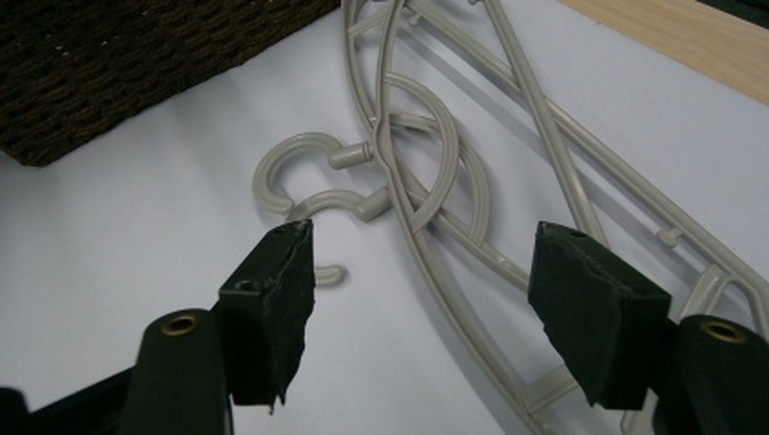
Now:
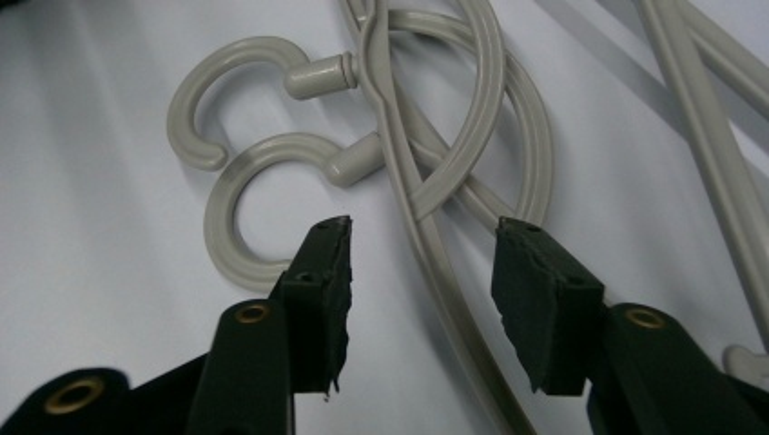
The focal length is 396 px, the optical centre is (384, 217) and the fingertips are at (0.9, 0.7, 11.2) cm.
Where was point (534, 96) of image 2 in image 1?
[476, 158]
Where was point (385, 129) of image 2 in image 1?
[390, 183]
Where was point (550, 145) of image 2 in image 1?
[488, 186]
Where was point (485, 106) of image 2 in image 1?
[448, 165]
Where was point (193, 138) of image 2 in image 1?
[269, 193]
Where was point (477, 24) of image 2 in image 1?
[441, 120]
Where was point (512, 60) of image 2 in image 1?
[462, 140]
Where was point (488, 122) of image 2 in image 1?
[451, 174]
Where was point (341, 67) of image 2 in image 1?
[363, 150]
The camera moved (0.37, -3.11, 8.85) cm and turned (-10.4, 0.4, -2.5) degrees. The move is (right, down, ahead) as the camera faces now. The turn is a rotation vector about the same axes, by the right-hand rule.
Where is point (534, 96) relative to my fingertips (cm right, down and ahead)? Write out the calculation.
Same point in image 1: (476, 158)
Lens distortion: small
With the camera's turn undone = (476, 158) rotated by (10.4, -0.4, 2.5) degrees = (481, 86)
Parallax in x = 481 − 534 = -53 px
Pixels from centre = 481 − 384 = 97 px
Depth = (focal length × move right − pixels from centre × move ahead) ÷ parallax = (396 × 0.37 − 97 × 8.85) ÷ (-53) = (146.52 − 858.45) ÷ (-53) = -711.93 ÷ (-53) = 13.4 cm
Right of the camera = (x − centre x) × depth ÷ focal length = (534 − 384) × 13.4 ÷ 396 = 5.1 cm
Down from the camera = (y − centre y) × depth ÷ focal length = (96 − 217) × 13.4 ÷ 396 = -4.1 cm
From the fingertips = (right, down, depth) − fingertips = (5.1, -4.1, 13.4) − (0.9, 0.7, 11.2) = (4.2, -4.8, 2.2) cm
Between the fingers? no
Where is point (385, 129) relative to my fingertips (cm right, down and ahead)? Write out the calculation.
Same point in image 1: (390, 183)
Lens distortion: small
With the camera's turn undone = (390, 183) rotated by (10.4, -0.4, 2.5) degrees = (391, 109)
Parallax in y = 109 − 129 = -20 px
Pixels from centre = 109 − 217 = -108 px
Depth = (focal length × move down − pixels from centre × move ahead) ÷ parallax = (396 × (-3.11) − (-108) × 8.85) ÷ (-20) = (-1231.56 − (-955.8)) ÷ (-20) = -275.76 ÷ (-20) = 13.8 cm
Right of the camera = (x − centre x) × depth ÷ focal length = (385 − 384) × 13.8 ÷ 396 = 0.0 cm
Down from the camera = (y − centre y) × depth ÷ focal length = (129 − 217) × 13.8 ÷ 396 = -3.1 cm
From the fingertips = (right, down, depth) − fingertips = (0.0, -3.1, 13.8) − (0.9, 0.7, 11.2) = (-0.9, -3.8, 2.6) cm
Between the fingers? no
